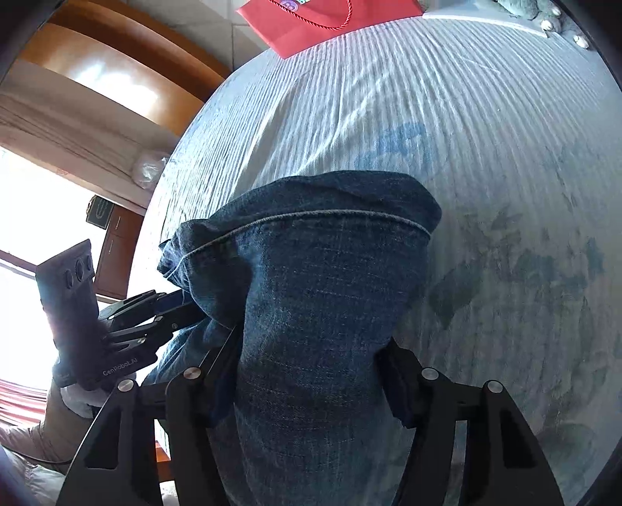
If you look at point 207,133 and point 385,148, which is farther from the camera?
point 207,133

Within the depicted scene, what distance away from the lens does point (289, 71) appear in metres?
0.274

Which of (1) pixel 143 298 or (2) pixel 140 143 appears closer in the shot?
(1) pixel 143 298

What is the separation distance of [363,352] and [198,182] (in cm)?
33.9

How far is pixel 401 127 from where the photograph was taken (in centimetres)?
14.0

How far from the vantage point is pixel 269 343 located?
78 mm

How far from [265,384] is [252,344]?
0.051 feet

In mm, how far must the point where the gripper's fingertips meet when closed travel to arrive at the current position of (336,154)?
126

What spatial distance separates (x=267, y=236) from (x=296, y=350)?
0.039 meters

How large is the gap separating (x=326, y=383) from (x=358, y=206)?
61 mm

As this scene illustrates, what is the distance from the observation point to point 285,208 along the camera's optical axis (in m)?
0.077

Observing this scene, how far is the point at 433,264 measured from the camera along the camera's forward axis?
0.361 ft

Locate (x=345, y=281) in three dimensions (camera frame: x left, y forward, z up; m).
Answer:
(-0.012, 0.075, -0.006)

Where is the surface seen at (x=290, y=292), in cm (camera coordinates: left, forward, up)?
(0.6, 7.7, -0.9)

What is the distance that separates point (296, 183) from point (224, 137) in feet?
1.024

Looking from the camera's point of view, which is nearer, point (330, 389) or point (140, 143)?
point (330, 389)

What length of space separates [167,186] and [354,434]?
0.531 meters

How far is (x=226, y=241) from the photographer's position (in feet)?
0.278

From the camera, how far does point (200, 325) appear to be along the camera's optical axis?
15.4cm

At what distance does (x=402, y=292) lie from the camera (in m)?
0.081

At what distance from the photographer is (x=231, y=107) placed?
13.87 inches

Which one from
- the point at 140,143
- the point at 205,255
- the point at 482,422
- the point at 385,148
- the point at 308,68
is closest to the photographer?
the point at 482,422

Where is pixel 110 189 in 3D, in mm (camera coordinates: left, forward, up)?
(1056, 896, 391)

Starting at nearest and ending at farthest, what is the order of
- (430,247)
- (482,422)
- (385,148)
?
(482,422) < (430,247) < (385,148)

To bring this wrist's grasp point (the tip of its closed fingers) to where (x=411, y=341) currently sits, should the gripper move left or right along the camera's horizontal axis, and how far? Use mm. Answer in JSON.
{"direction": "right", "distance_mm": 49}

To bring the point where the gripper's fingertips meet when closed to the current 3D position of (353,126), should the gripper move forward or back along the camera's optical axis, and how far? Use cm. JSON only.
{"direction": "forward", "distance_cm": 3.7}

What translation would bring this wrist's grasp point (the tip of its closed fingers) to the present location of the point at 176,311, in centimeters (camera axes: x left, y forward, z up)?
(9.9, 2.6, 0.1)
